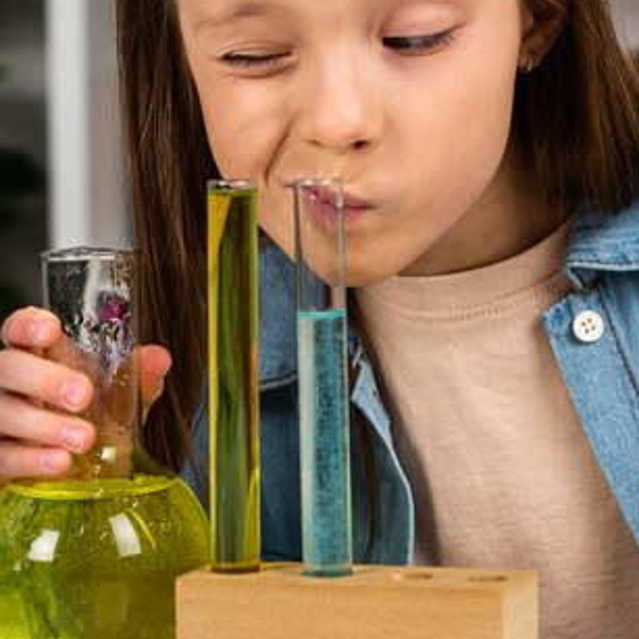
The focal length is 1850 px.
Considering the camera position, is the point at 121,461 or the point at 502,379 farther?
the point at 502,379

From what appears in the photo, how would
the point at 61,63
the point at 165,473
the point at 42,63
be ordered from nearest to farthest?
the point at 165,473 → the point at 61,63 → the point at 42,63

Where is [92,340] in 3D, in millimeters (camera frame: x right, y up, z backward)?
(-99, -9, -803)

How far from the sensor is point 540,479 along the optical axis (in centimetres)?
117

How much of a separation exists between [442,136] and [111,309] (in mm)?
226

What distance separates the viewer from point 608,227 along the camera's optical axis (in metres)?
1.11

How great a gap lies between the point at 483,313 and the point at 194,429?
21cm

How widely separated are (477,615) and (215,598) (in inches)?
4.3

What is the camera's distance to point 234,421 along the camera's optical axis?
0.76 metres

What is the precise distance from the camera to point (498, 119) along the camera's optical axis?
99 cm

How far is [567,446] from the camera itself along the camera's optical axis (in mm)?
1172

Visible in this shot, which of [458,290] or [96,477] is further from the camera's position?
[458,290]

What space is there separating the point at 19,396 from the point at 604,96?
1.30 ft

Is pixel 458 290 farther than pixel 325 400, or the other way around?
pixel 458 290

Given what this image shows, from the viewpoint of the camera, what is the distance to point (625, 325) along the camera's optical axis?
3.61 ft

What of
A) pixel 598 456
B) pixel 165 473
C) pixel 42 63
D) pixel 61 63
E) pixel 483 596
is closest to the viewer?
pixel 483 596

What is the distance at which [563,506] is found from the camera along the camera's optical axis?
1.17 metres

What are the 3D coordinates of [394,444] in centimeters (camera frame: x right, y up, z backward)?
(5, -8, -119)

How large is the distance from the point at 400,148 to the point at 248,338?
208 mm

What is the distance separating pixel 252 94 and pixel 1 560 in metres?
0.29

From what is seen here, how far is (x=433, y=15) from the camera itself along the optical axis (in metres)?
0.92

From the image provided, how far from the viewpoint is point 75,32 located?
2294mm

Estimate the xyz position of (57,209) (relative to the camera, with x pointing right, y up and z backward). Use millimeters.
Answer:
(-327, 138, -2297)
